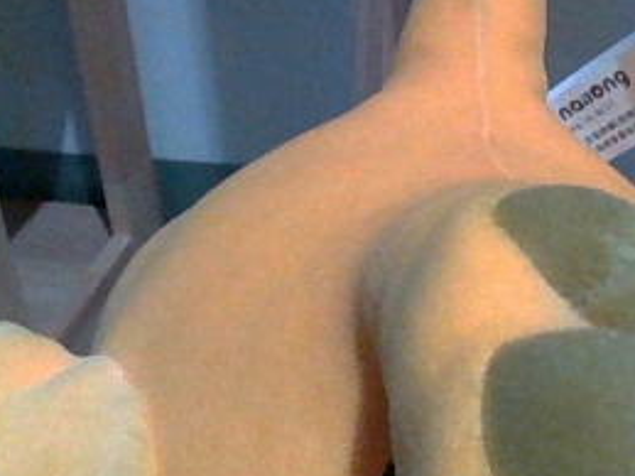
In the comparison between the spot at pixel column 104, row 96 and the orange plush toy at column 283, row 364, the closer to the camera is the orange plush toy at column 283, row 364.
The distance from the camera to the spot at pixel column 494, row 285 is 7.5cm.
From the lens, the spot at pixel column 474, row 457 is about 6.6cm away.
The z-distance from the camera to the spot at pixel column 611, row 246 is 7.7cm.
Looking through the camera, the spot at pixel column 38, row 207 is about 91.7cm away.
Looking through the camera, the spot at pixel column 109, row 251 is about 85.9cm away.
Relative to the camera, the spot at pixel column 79, row 20 sits at a depth of 77.7cm.
A straight line from the orange plush toy at column 283, row 364 to the spot at pixel column 104, row 96 would be 72.5cm long.
